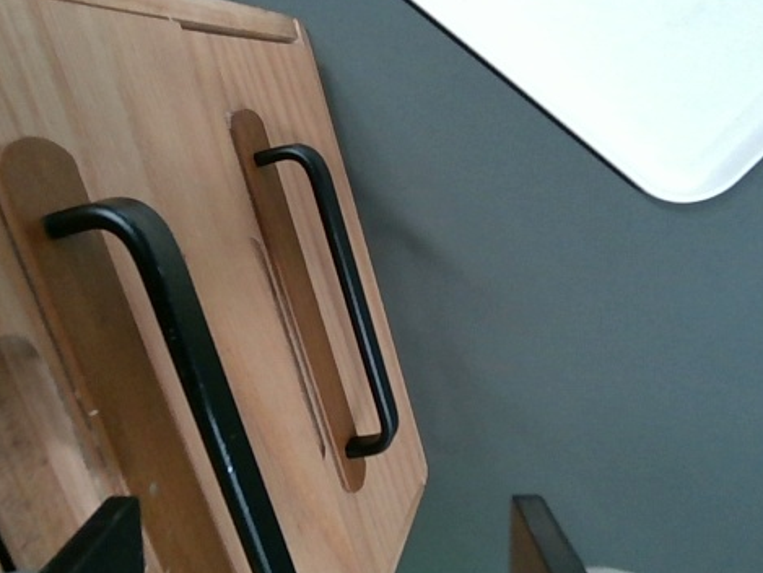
side-to-side offset of the handle at pixel (129, 218) from fingertips
In meters, please. Answer in JSON. Count left as positive. Answer: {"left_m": 0.050}
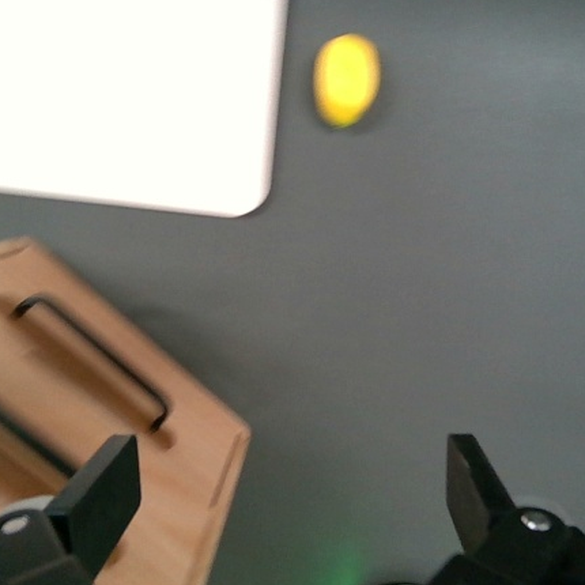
side-to-side offset of the handle at pixel (40, 298) from fingertips
In meters, please. Answer in JSON. Count left as positive. Answer: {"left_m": 0.250}
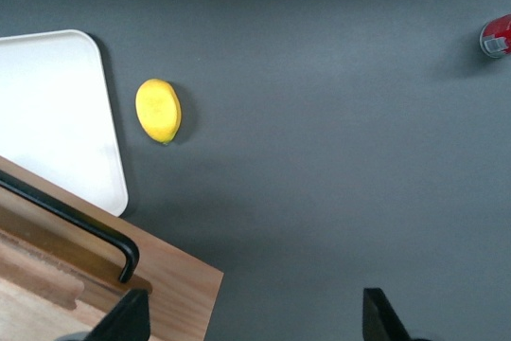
side-to-side offset of the handle from fingertips
In meters, please. Answer in JSON. Positive means left. Answer: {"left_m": 0.103}
